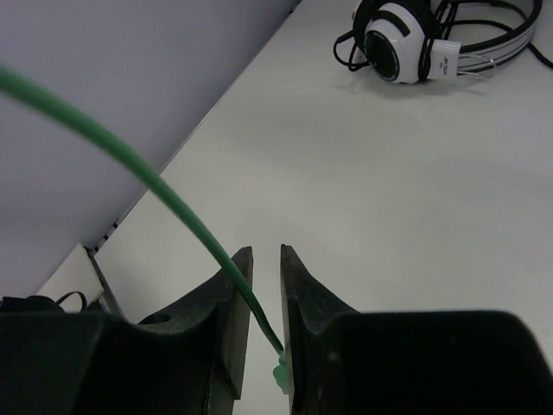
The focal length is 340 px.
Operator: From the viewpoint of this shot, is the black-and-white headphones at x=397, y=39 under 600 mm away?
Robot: yes
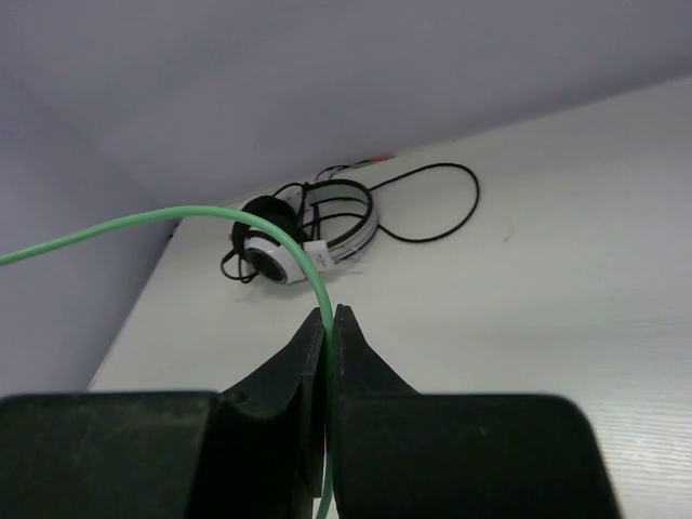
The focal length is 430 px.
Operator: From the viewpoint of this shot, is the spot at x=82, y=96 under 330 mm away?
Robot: no
